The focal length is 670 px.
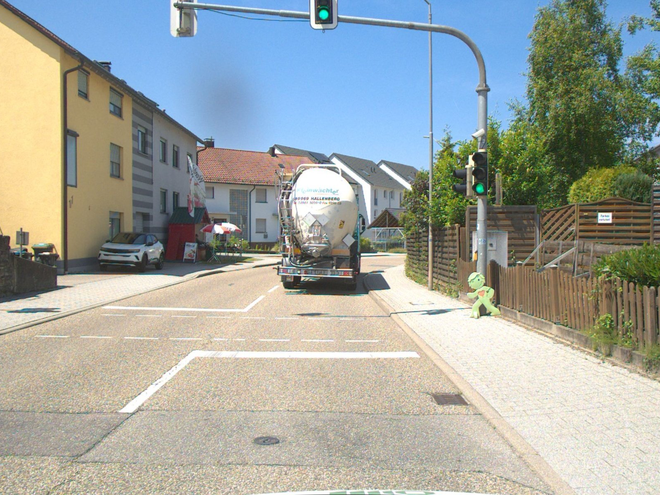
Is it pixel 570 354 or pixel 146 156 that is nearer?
pixel 570 354

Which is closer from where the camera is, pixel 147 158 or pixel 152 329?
pixel 152 329

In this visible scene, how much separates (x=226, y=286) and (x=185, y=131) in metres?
20.1

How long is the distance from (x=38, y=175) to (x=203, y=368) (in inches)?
732

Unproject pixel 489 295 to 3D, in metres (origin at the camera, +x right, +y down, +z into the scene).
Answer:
(3.09, 0.89, 12.82)

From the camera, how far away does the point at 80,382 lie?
743 cm

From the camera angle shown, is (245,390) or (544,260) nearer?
(245,390)

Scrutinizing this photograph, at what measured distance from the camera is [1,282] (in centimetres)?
1542

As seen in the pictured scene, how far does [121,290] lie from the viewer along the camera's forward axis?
19.6 metres

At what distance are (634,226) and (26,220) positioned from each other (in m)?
20.1

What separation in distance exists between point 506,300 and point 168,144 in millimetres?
30559

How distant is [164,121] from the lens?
38.5m

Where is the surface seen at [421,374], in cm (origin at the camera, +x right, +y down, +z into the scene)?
(111, 146, 803)

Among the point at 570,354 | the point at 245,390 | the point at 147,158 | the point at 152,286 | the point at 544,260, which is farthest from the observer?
the point at 147,158

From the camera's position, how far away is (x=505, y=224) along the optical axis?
16915 mm

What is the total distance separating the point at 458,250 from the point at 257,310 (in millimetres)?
5405

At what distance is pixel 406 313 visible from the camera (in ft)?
47.0

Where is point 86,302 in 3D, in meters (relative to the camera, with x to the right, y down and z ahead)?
(-5.81, 1.24, 16.08)

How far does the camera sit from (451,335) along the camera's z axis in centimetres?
1084

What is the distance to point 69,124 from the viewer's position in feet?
81.7

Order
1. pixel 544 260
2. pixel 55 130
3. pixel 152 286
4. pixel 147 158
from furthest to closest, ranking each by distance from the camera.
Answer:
pixel 147 158 > pixel 55 130 > pixel 152 286 > pixel 544 260

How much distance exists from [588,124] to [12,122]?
2013 centimetres

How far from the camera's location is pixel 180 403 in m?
6.50
